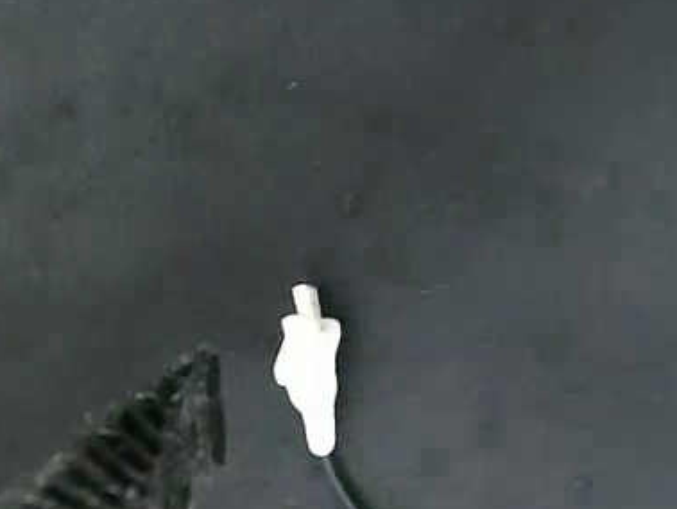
the small white plug near [308, 368] camera distance (inches) ... 8.4
the spot at pixel [70, 366] camera depth (inches) ... 8.7
camera range to the spot at pixel [262, 149] (inches) ... 8.1
the small white plug near [308, 368] ↔ the spot at pixel [262, 149] distance (inches) ... 2.3
the spot at pixel [411, 380] distance from viewpoint (inches) ... 9.2
Euclidean distance the spot at pixel [462, 147] to the spot at pixel [294, 452] (inches) ... 4.0
viewer distance to the spot at pixel [462, 147] (inches) ... 8.3
